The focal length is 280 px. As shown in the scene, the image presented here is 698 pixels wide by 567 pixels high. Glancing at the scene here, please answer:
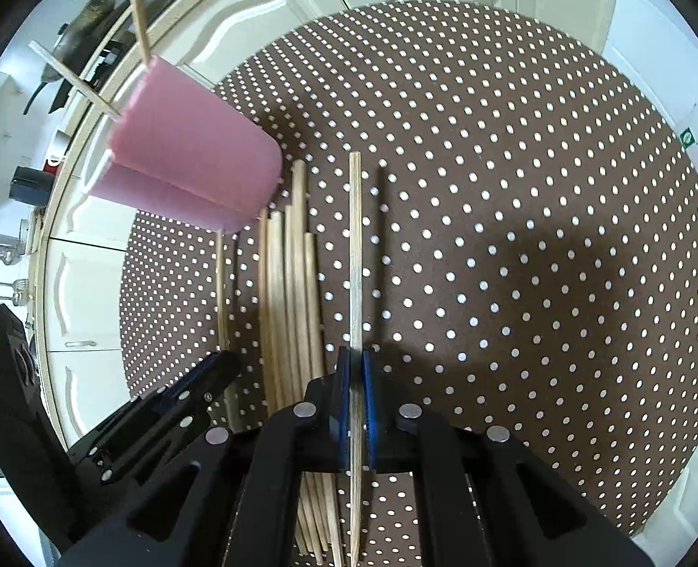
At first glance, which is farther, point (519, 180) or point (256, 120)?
point (256, 120)

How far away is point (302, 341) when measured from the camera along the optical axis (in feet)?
0.450

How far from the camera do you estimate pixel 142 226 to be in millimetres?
233

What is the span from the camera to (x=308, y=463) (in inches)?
2.43

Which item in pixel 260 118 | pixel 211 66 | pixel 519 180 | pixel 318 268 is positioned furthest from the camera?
pixel 211 66

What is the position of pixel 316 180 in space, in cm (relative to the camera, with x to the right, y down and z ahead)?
(-1.8, -5.7, 14.8)

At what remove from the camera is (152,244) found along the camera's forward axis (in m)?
0.217

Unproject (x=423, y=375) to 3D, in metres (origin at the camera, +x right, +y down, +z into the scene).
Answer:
(0.033, 0.041, 0.118)

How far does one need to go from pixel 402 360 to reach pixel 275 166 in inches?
4.90

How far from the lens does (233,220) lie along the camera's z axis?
0.147 m

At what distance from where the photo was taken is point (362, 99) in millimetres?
143

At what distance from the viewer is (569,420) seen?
0.087m

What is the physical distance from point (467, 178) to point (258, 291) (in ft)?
0.414

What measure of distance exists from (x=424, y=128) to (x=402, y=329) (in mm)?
102

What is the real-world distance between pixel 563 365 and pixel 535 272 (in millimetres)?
43

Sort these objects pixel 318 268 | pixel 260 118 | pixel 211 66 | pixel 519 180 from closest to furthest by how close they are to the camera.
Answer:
1. pixel 519 180
2. pixel 318 268
3. pixel 260 118
4. pixel 211 66

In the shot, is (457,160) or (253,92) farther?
(253,92)

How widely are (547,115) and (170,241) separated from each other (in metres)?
0.279

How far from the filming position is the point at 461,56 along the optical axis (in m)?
0.120

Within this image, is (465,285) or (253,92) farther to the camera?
(253,92)

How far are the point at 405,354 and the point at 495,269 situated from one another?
5.4 cm

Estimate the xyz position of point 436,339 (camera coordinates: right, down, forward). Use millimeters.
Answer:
(38, 24, 117)

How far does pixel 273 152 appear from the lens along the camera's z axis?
0.147 m
